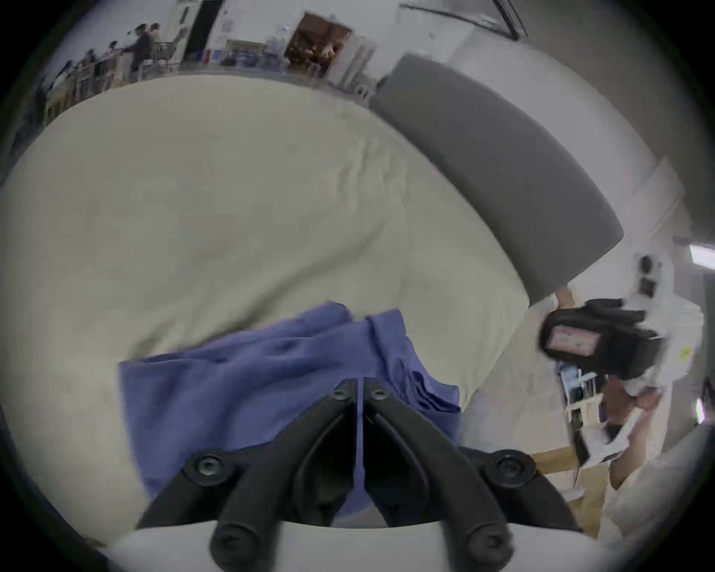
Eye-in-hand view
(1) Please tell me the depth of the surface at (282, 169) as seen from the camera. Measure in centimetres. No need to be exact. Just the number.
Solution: 32
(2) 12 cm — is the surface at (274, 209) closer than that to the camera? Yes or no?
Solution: no
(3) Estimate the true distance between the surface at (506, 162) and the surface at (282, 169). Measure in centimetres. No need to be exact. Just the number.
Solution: 83
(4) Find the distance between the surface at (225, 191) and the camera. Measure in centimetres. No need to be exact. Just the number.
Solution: 24
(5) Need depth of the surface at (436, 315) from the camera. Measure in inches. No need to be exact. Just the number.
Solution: 13
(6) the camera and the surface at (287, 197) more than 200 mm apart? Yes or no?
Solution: yes
